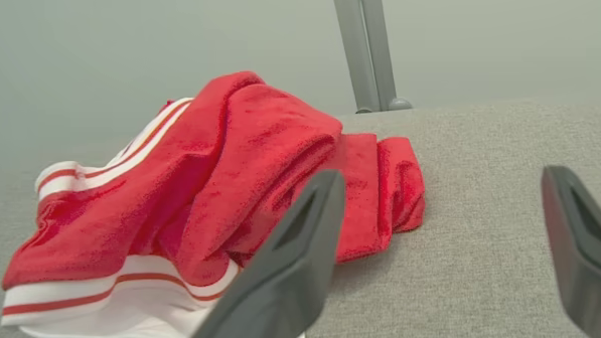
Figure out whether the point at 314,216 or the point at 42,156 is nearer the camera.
point at 314,216
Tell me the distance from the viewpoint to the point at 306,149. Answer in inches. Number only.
10.9
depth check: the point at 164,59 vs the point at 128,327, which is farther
point at 164,59
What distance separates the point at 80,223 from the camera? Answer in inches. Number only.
10.2
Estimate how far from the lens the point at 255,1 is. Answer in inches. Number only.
31.3
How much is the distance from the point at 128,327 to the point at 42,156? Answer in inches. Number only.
15.4
